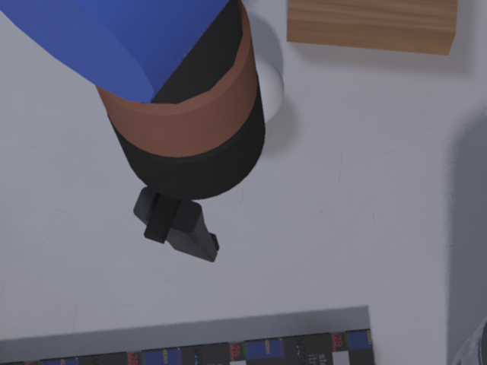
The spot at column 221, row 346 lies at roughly 0.697 m from the camera.
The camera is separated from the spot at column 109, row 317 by 0.719 m.
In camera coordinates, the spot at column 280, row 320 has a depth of 0.717 m.
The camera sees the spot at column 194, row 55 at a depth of 0.404 m.
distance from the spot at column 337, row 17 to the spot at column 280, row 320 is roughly 0.177 m
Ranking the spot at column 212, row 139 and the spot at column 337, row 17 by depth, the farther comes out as the spot at column 337, row 17.
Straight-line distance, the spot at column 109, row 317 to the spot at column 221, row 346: 0.069 m.
